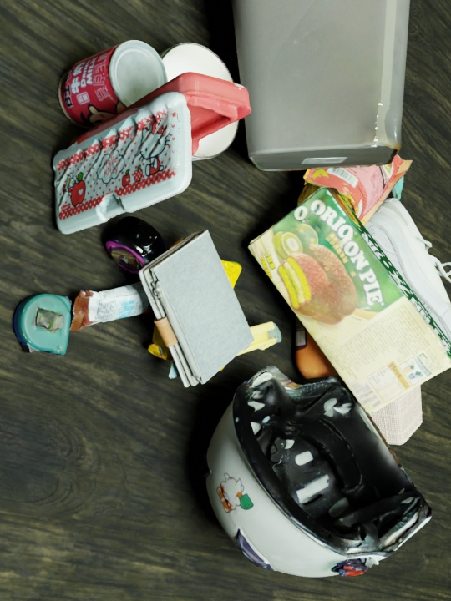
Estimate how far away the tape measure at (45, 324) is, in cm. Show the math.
Edges: (42, 293), (42, 352)
Actual size ≈ 5.4 cm
Size in the image = 352 - 293 = 59 px
Focal length ≈ 770 px
Distance = focal length · actual size / size in the image = 770 · 5.4 / 59 = 70.5 cm
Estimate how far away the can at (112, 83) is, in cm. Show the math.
Edges: (61, 108), (157, 52)
Actual size ≈ 10.4 cm
Size in the image = √((157 - 61)² + (108 - 52)²) = 111 px
Distance = focal length · actual size / size in the image = 770 · 10.4 / 111 = 72.1 cm
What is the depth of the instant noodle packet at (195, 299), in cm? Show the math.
Edges: (168, 249), (219, 372)
Actual size ≈ 14.3 cm
Size in the image = √((219 - 168)² + (372 - 249)²) = 133 px
Distance = focal length · actual size / size in the image = 770 · 14.3 / 133 = 82.8 cm
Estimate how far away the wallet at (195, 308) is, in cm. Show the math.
Edges: (169, 249), (221, 370)
Actual size ≈ 13.2 cm
Size in the image = √((221 - 169)² + (370 - 249)²) = 132 px
Distance = focal length · actual size / size in the image = 770 · 13.2 / 132 = 77.0 cm
